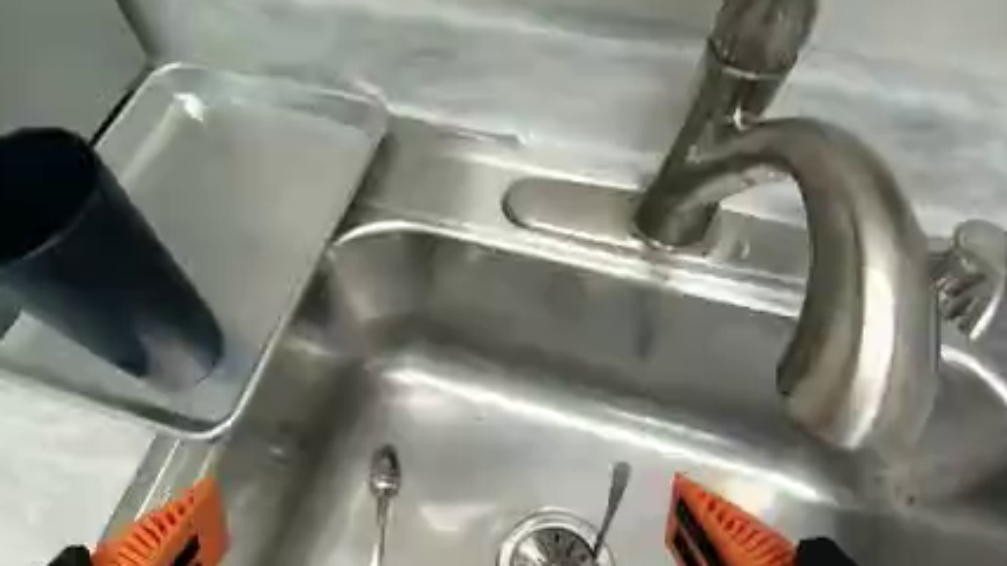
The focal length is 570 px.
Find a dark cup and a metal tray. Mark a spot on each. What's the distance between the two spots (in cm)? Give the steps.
Dark cup: pixel (29, 213), depth ≈ 31.5 cm
Metal tray: pixel (244, 166), depth ≈ 49.9 cm
Difference in the image plane ≈ 10.7 cm
Depth difference = 49.9 − 31.5 = 18.4 cm
Straight-line distance = √(difference in the image plane² + depth difference²) = √(10.7² + 18.4²) = 21.3 cm
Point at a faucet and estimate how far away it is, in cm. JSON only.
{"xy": [857, 376], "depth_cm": 19.7}
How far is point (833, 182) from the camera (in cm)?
21.3
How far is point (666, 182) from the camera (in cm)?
38.4
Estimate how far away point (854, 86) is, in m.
0.39
